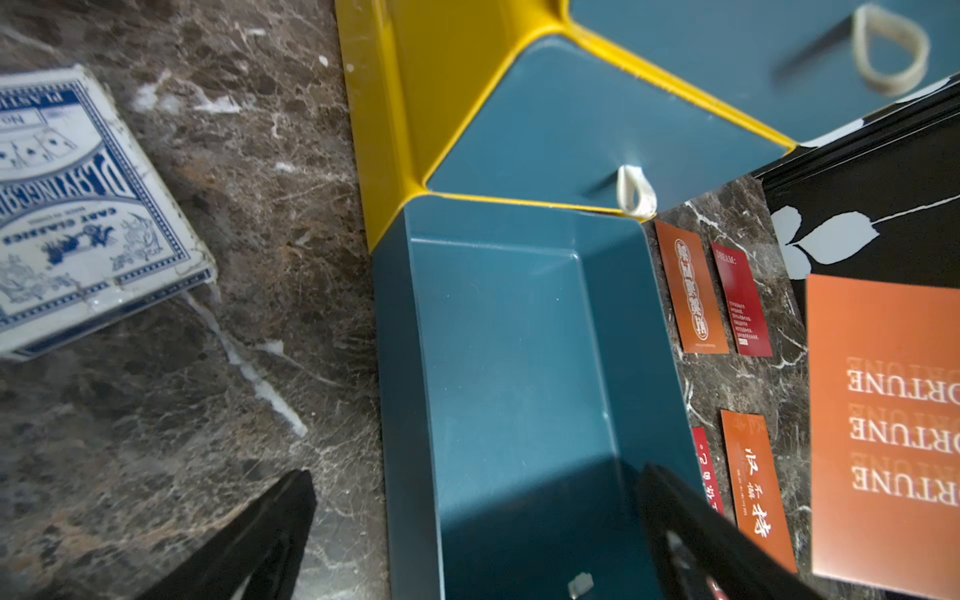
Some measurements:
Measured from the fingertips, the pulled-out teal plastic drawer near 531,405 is 13.4 centimeters away.
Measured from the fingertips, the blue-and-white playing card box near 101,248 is 15.7 centimeters away.
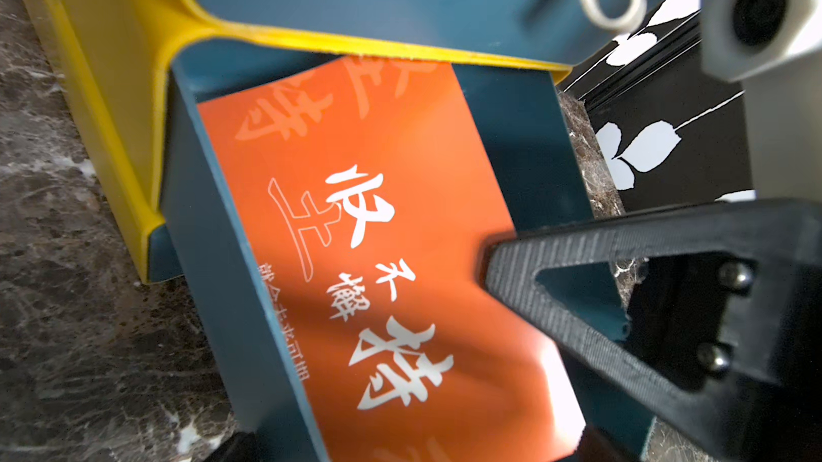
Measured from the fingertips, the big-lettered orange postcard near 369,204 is 6.6 centimeters away.
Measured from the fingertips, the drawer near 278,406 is 4.1 centimeters away.
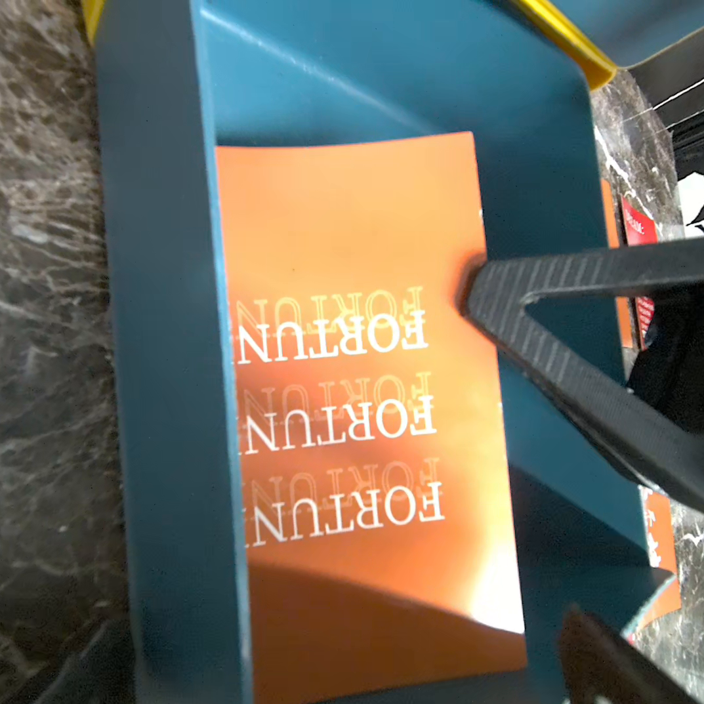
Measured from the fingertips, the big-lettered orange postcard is 4.6 centimeters away.
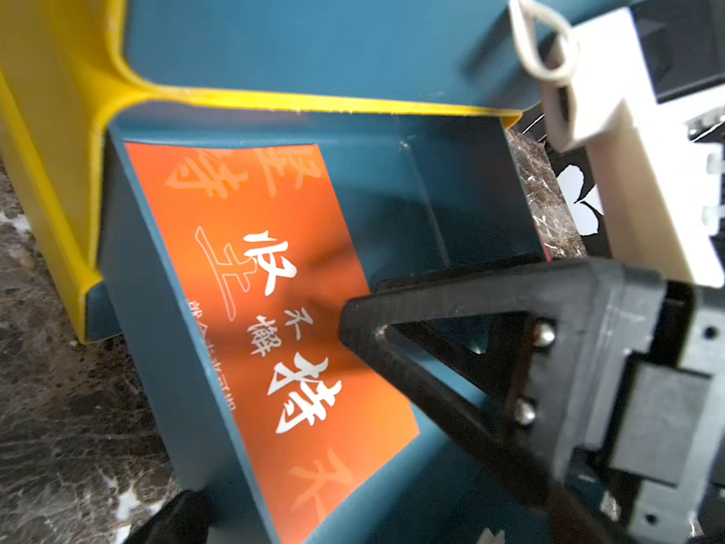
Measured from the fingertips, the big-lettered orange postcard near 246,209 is 10.9 centimeters away.
